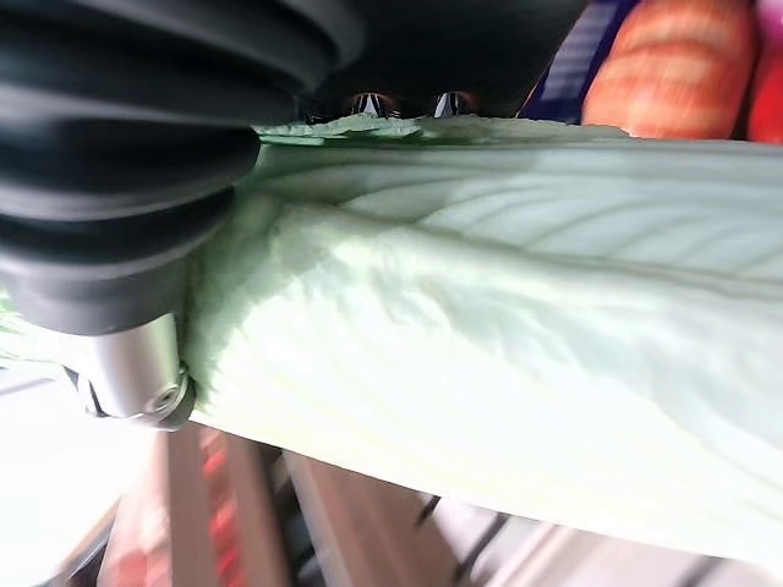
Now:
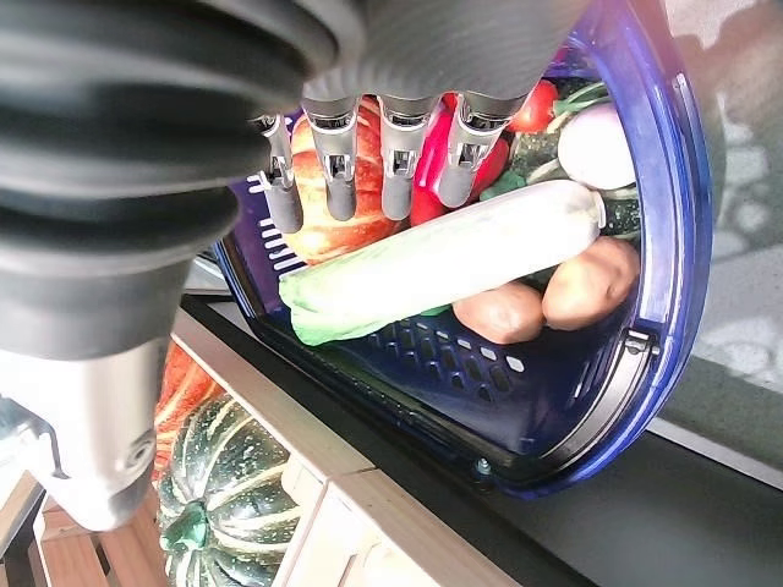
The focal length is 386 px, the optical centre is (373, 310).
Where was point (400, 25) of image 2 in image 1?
moved
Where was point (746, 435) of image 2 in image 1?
out of view
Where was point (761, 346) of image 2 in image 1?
out of view
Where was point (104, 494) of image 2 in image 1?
on the gripper
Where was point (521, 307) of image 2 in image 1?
out of view
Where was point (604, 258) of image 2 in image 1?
out of view
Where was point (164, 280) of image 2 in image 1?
on the gripper
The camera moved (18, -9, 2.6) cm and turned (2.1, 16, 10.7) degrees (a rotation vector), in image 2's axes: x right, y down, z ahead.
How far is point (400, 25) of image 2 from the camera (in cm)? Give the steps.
Match in image 1: it moved, so can't triangulate
Depth by eye ~ 6.6 cm
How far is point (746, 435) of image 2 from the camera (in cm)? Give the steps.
Match in image 1: out of view, so can't triangulate
Depth by eye ~ 55.4 cm
